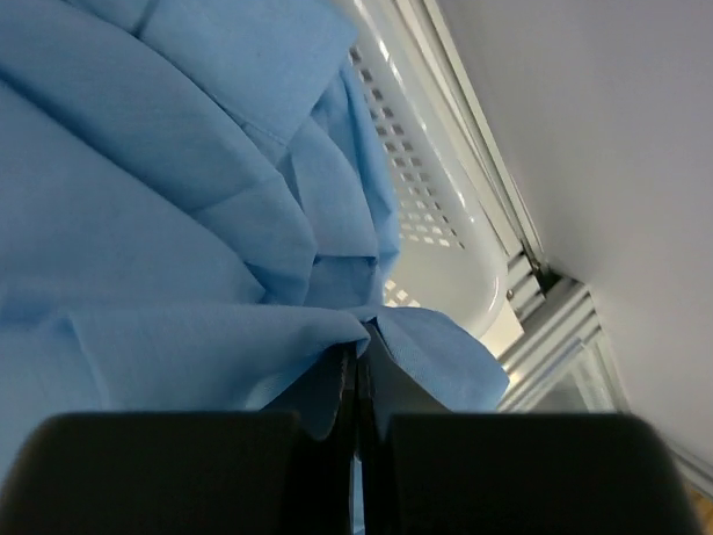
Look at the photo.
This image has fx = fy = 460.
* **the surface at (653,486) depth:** 3.0 centimeters
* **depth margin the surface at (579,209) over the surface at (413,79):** 14.9 centimeters
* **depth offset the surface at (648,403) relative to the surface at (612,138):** 25.9 centimeters
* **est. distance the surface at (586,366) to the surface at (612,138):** 33.0 centimeters
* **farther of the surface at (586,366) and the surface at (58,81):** The surface at (586,366)
